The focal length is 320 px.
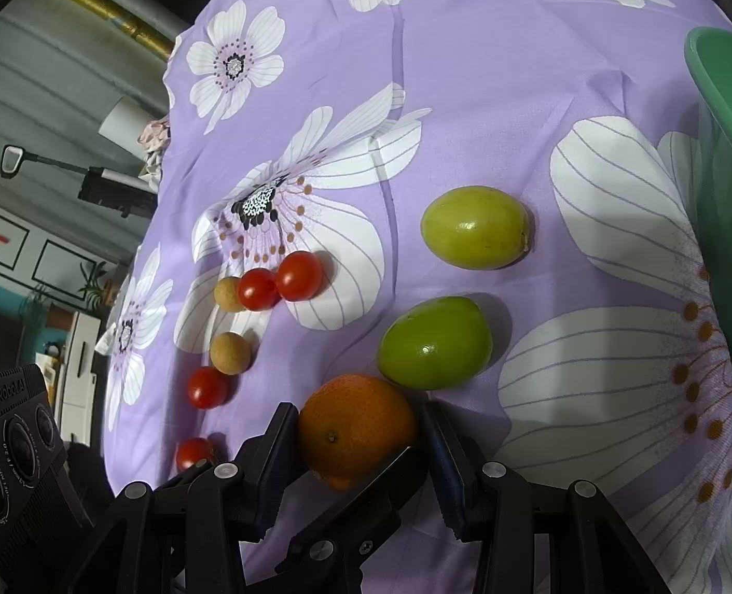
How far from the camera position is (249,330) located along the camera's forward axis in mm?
203

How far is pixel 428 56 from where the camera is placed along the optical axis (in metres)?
0.22

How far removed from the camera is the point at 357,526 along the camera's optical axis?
7.0cm

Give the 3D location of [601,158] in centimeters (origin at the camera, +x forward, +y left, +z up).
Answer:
(9.5, -9.4, 5.9)

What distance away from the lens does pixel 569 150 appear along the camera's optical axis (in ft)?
0.35

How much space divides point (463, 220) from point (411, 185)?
5.1cm

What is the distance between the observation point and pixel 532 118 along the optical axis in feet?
0.39

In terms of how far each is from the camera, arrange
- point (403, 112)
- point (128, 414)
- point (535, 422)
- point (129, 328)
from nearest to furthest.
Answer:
point (535, 422), point (403, 112), point (128, 414), point (129, 328)

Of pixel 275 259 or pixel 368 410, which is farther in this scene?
pixel 275 259

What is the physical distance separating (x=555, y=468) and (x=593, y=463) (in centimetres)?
1.4

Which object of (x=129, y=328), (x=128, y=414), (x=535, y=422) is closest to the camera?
(x=535, y=422)

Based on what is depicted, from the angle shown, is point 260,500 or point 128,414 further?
point 128,414

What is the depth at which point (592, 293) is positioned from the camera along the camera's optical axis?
93 millimetres

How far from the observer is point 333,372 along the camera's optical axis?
155 millimetres

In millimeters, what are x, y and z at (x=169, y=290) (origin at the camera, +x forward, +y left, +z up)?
(304, 214, 12)

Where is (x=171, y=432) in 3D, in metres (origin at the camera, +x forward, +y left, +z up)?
(0.172, 0.132, -0.088)

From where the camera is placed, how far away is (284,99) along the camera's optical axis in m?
0.34

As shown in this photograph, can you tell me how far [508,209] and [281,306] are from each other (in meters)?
0.14

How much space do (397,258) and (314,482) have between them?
0.12 m

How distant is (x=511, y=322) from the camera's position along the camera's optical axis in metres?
0.12

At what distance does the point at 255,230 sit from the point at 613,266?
207mm

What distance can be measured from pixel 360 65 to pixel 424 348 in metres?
0.31

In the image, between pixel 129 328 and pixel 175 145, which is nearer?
pixel 129 328
